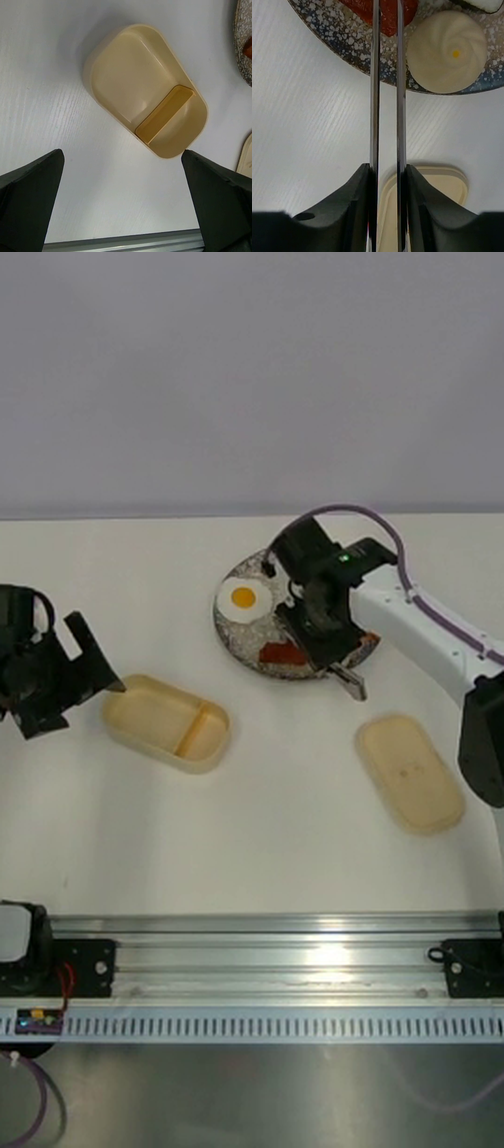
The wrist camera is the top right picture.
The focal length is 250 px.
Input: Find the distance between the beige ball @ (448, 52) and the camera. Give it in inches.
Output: Estimated at 6.5 in.
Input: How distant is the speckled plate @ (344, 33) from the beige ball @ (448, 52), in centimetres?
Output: 7.9 cm
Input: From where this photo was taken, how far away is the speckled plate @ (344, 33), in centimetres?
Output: That's 18.8 cm.
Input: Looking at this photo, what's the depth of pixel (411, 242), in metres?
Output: Close to 0.104 m.
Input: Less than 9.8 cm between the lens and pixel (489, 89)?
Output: no
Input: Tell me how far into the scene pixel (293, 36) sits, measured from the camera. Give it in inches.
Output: 7.9 in from the camera.
